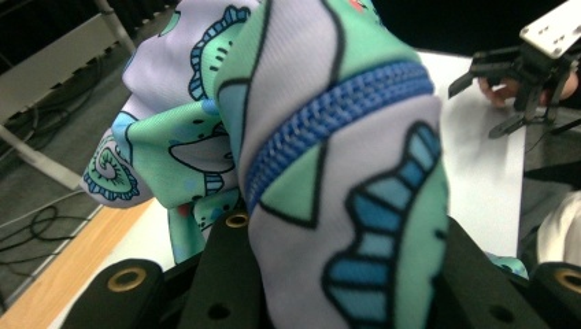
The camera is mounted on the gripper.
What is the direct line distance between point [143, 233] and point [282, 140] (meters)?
They're about 0.454 meters apart.

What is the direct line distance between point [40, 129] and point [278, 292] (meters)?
They're about 2.159 meters apart.

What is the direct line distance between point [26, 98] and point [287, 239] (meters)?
They're about 1.858 meters apart.

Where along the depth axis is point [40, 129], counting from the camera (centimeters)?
About 167.5 centimeters.

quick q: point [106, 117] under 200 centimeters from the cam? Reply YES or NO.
YES

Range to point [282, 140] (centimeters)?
6.0 centimeters or so.

